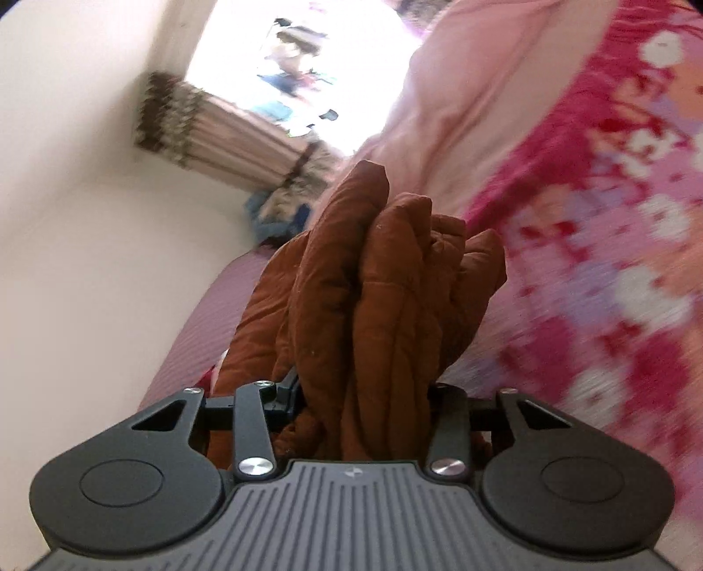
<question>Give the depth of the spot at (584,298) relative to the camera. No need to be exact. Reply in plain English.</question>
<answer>I'd say 0.2m.</answer>
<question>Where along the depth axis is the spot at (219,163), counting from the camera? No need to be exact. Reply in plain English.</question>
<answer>It's 2.6m away.</answer>
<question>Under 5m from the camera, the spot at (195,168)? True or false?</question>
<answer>true</answer>
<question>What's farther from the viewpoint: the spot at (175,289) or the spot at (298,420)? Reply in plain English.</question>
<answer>The spot at (175,289) is the more distant one.</answer>
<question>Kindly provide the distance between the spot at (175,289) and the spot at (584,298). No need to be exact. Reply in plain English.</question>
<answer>Around 2.4m, point to point.</answer>
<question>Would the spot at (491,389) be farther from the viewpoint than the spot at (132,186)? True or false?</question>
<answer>false</answer>
